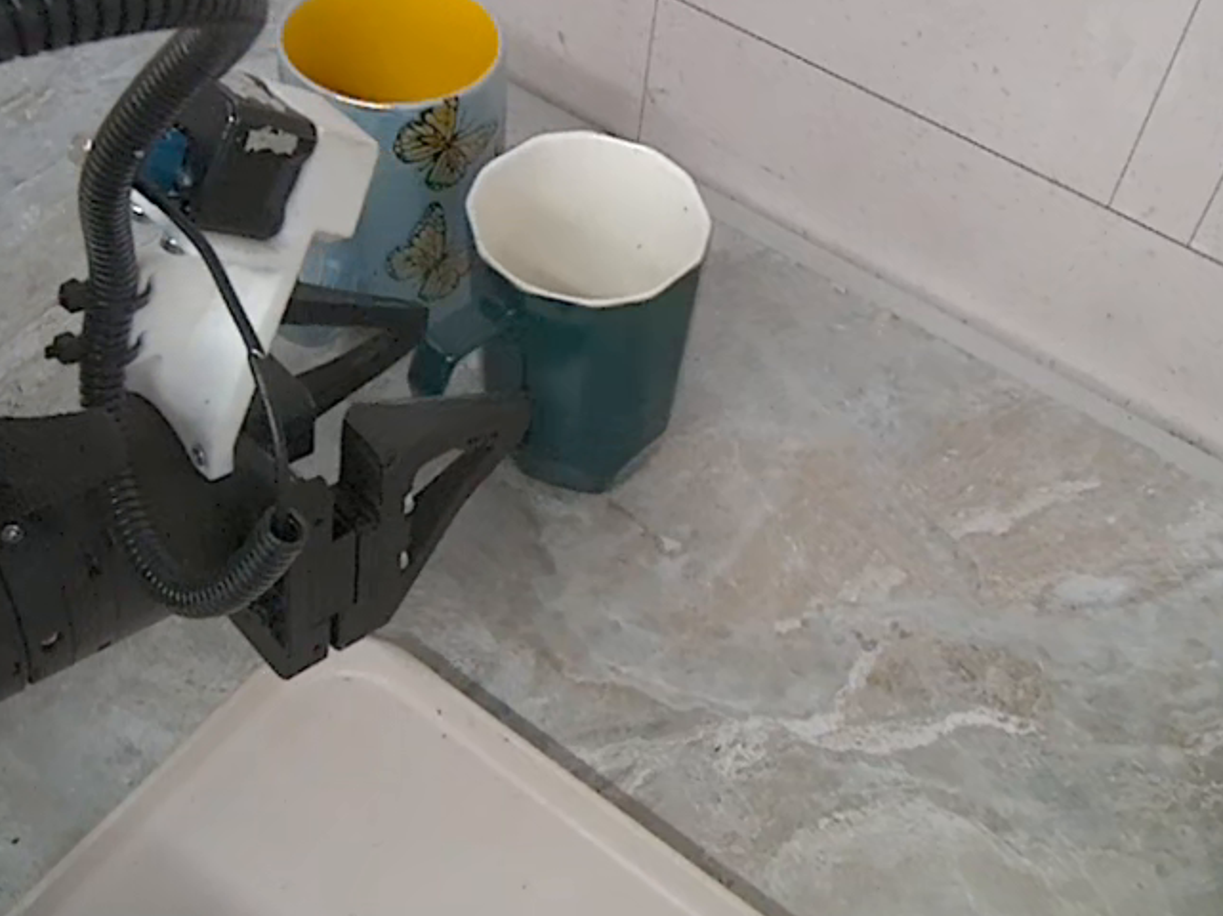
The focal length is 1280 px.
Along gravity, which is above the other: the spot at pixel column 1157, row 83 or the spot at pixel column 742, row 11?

It's the spot at pixel column 1157, row 83.

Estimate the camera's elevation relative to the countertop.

The camera is at 40.5 cm.

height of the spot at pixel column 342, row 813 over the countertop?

It's 0.0 cm up.

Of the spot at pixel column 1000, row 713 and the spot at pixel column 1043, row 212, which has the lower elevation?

The spot at pixel column 1000, row 713 is lower.

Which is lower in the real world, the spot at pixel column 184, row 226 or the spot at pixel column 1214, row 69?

The spot at pixel column 1214, row 69 is lower.

